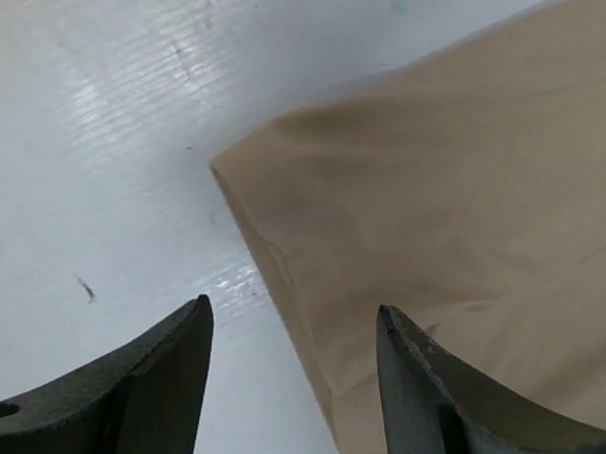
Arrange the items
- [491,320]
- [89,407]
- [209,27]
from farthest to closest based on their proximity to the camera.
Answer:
1. [491,320]
2. [209,27]
3. [89,407]

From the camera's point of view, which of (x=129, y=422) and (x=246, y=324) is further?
(x=246, y=324)

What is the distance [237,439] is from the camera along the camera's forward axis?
270 mm

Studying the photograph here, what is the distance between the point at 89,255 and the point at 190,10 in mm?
109

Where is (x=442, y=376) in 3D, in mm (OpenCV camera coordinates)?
(24, 25, 92)

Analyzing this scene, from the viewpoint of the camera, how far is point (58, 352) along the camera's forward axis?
0.249 meters

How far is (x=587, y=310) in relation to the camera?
26.3 centimetres

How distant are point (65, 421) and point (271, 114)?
0.568 feet

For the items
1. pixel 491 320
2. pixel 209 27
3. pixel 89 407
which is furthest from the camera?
pixel 491 320

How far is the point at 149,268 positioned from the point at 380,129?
0.116 m

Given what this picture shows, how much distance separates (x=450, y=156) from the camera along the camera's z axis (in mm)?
236

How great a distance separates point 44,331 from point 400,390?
193mm

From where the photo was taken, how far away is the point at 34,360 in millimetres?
249

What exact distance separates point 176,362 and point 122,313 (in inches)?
5.71

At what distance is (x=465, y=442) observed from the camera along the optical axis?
0.211ft

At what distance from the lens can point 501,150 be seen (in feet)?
0.778

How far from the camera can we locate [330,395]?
267mm

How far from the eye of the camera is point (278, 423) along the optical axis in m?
0.269

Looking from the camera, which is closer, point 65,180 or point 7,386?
point 65,180

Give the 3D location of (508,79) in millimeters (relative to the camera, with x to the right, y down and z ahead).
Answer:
(86, -62, 229)

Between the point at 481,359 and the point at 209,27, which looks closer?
the point at 209,27

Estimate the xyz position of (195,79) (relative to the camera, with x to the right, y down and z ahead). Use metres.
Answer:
(-0.042, -0.058, 0.220)

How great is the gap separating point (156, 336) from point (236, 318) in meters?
0.139
